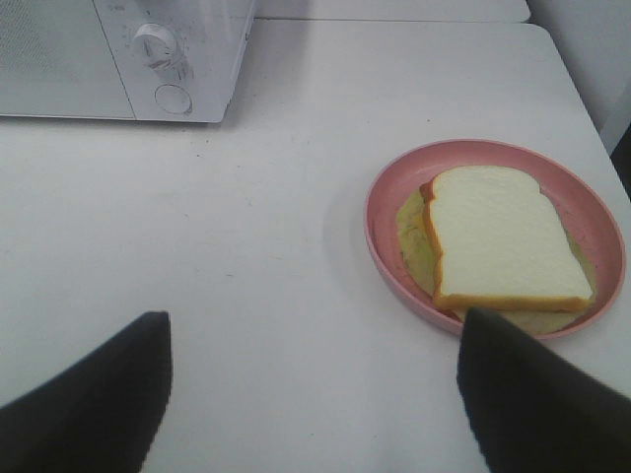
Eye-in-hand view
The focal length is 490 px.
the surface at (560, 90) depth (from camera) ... 58.3 cm
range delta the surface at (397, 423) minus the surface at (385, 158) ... -17.1 cm
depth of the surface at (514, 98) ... 57.3 cm
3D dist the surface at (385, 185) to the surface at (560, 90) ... 28.5 cm
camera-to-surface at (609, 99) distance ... 54.8 cm
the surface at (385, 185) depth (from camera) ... 45.3 cm
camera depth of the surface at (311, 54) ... 63.3 cm
